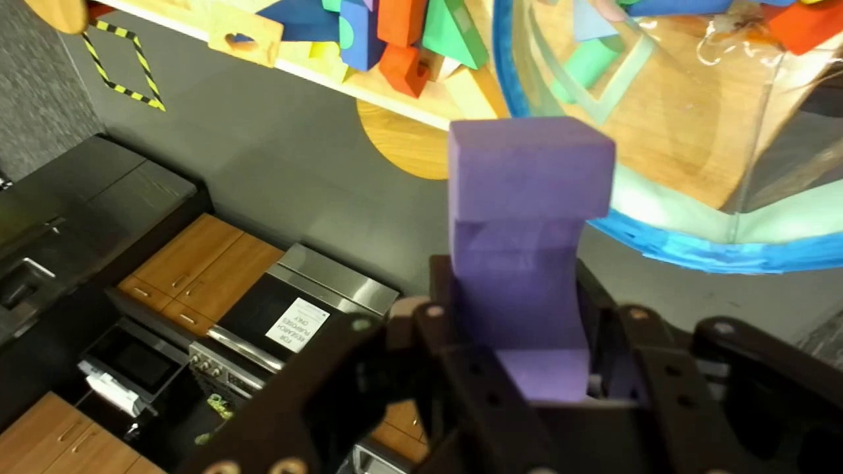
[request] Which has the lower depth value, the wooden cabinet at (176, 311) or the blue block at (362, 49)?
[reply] the blue block
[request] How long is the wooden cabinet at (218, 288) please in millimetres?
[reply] about 566 millimeters
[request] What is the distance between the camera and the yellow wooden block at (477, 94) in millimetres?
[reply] about 574 millimeters
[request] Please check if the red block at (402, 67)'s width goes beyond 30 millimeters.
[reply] yep
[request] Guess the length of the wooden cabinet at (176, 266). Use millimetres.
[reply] about 581 millimeters
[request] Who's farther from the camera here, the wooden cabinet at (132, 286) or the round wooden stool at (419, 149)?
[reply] the wooden cabinet
